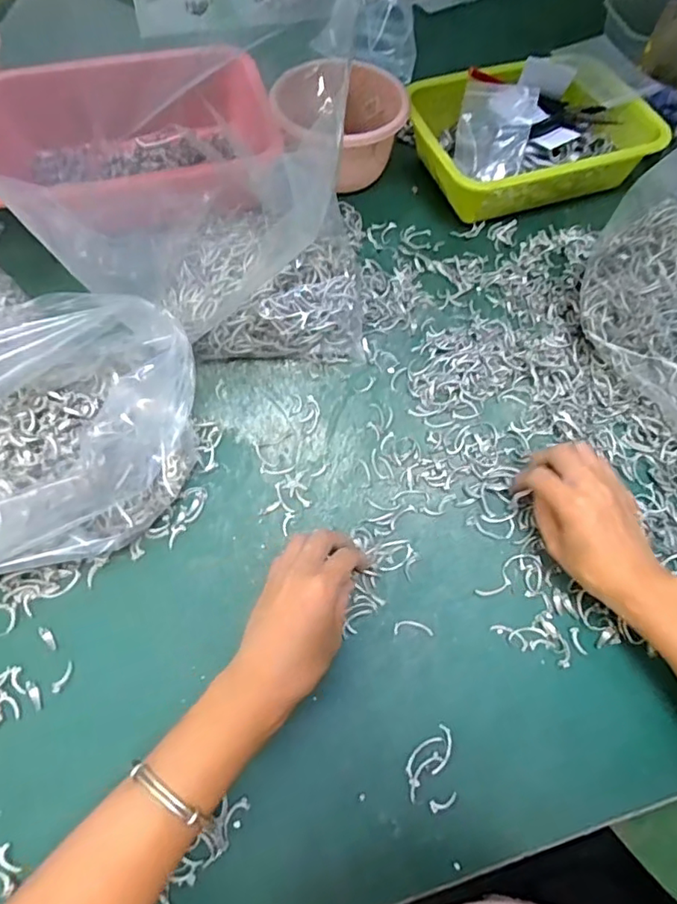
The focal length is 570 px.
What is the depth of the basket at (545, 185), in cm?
66.1
